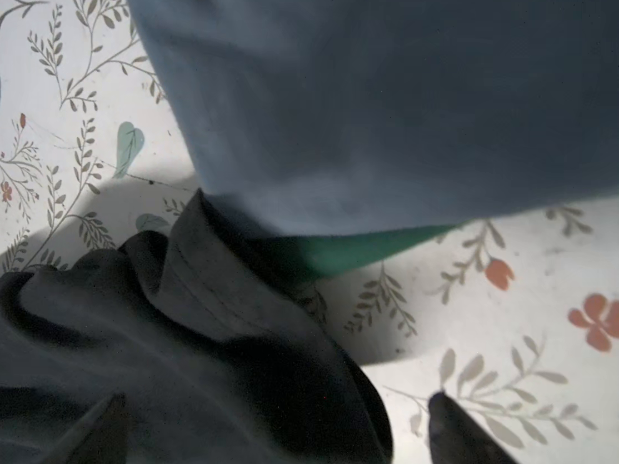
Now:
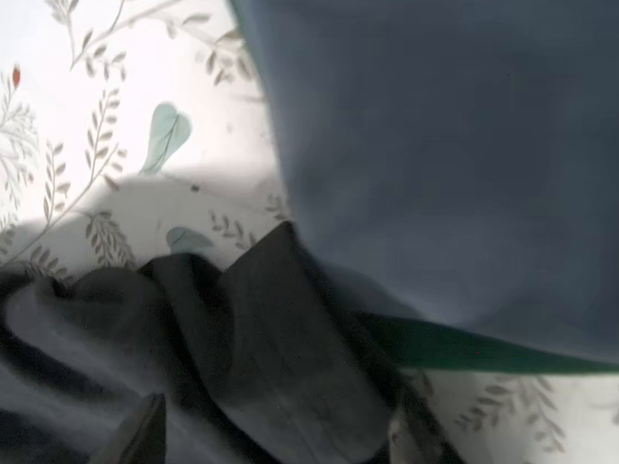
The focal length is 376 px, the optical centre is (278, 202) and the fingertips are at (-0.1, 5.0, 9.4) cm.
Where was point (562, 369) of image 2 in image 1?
[395, 250]
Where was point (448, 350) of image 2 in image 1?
[314, 261]
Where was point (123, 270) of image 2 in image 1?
[103, 250]
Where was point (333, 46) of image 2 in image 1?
[198, 61]
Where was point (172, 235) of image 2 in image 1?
[139, 221]
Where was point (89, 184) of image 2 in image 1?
[78, 193]
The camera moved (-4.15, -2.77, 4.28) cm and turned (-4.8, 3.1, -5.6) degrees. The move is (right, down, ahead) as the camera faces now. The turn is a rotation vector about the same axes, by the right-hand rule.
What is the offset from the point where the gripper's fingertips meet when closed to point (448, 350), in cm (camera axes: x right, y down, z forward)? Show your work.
Match in image 1: (314, 261)
Lens distortion: small
With the camera's turn undone = (314, 261) rotated by (4.8, -3.1, 5.6) degrees = (289, 231)
Parallax in x = 289 - 448 = -159 px
Pixels from centre = 289 - 278 = 11 px
Depth = (focal length * move right - pixels from centre * move ahead) / parallax = (376 * (-4.15) - 11 * 4.28) / (-159) = (-1560.4 - 47.08) / (-159) = -1607.48 / (-159) = 10.1 cm
Right of the camera: about 4.6 cm
Down from the camera: about 3.7 cm
Offset = (right, down, depth) - fingertips = (4.6, 3.7, 10.1) - (-0.1, 5.0, 9.4) = (4.7, -1.3, 0.7) cm
Is that point where the fingertips would close? maybe
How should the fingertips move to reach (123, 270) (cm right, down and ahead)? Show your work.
Match in image 1: (103, 250)
Lens distortion: small
With the camera's turn undone = (103, 250) rotated by (4.8, -3.1, 5.6) degrees = (76, 201)
Parallax in y = 201 - 270 = -69 px
Pixels from centre = 201 - 202 = -1 px
Depth = (focal length * move down - pixels from centre * move ahead) / parallax = (376 * (-2.77) - (-1) * 4.28) / (-69) = (-1041.52 - (-4.28)) / (-69) = -1037.24 / (-69) = 15.0 cm
Right of the camera = (x - centre x) * depth / focal length = (123 - 278) * 15.0 / 376 = -6.2 cm
Down from the camera = (y - centre y) * depth / focal length = (270 - 202) * 15.0 / 376 = 2.7 cm
Offset = (right, down, depth) - fingertips = (-6.2, 2.7, 15.0) - (-0.1, 5.0, 9.4) = (-6.1, -2.3, 5.6) cm
Is that point where the fingertips would close? no
